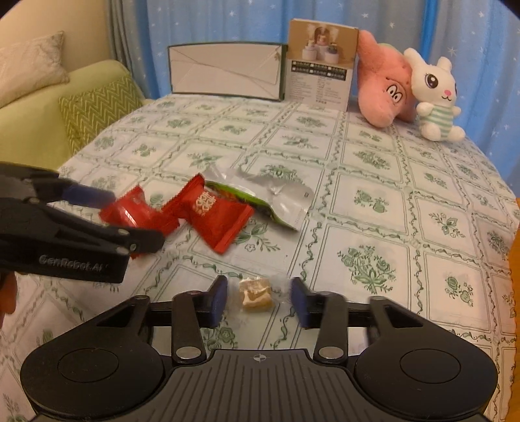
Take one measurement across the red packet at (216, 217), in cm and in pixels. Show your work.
Physical size ≈ 5.9 cm
Opposite edges: (181, 190), (238, 233)
Size in the image = √((238 − 181)² + (233 − 190)²) = 71 px
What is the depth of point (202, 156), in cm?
29.3
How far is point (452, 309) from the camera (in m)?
0.147
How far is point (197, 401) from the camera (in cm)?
4.0
